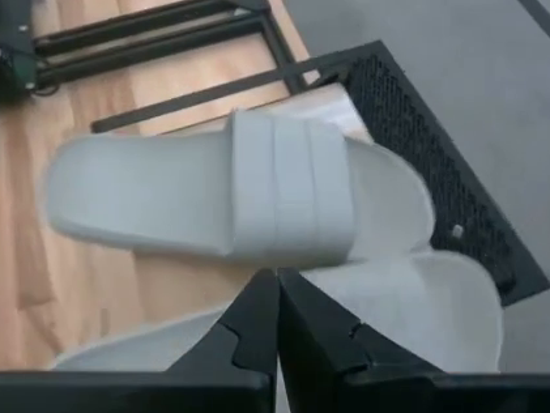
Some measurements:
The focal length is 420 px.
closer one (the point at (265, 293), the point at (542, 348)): The point at (265, 293)
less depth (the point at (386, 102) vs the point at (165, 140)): The point at (165, 140)
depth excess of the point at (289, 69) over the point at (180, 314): 27.5 cm
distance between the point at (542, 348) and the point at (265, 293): 143.7 cm
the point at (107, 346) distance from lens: 20.4 cm
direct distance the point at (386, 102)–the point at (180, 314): 73.0 cm
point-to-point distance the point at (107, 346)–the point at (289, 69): 43.2 cm
